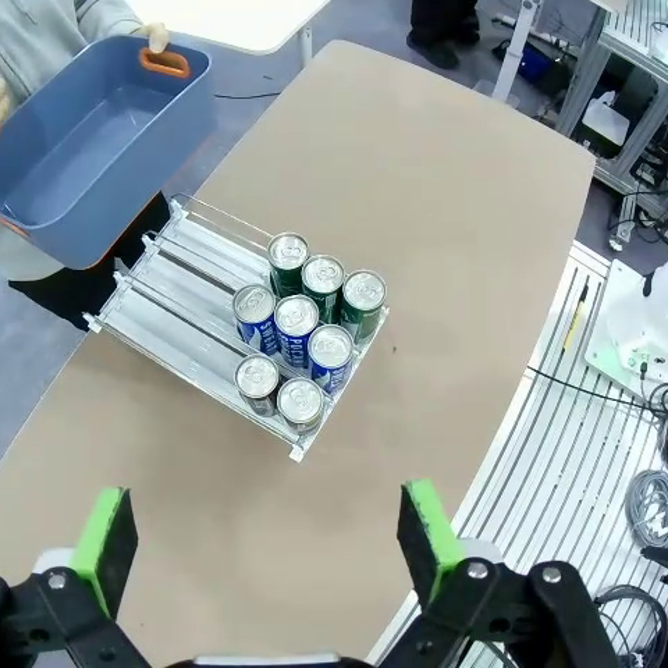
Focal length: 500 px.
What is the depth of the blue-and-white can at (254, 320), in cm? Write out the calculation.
True span ≈ 4.2 cm
Edges: (237, 322), (273, 319)
Span in pixels = √((273 - 237)² + (322 - 319)²) = 36 px
Depth = focal length · true span / span in pixels = 500 · 4.2 / 36 = 58.3 cm
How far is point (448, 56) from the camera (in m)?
2.037
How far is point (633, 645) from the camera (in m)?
0.599
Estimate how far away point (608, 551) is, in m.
0.672
